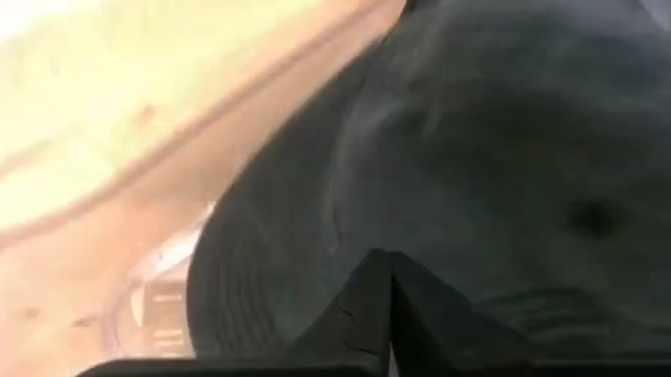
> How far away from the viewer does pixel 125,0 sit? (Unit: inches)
Its depth is about 8.0 inches.
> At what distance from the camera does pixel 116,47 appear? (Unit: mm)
Depth: 199 millimeters.
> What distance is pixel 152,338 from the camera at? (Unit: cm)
Around 18.5 centimeters.
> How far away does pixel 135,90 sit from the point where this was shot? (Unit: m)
The depth is 0.199 meters.
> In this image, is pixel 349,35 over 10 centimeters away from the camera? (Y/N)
Y
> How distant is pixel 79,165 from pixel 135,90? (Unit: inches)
roughly 1.7 inches
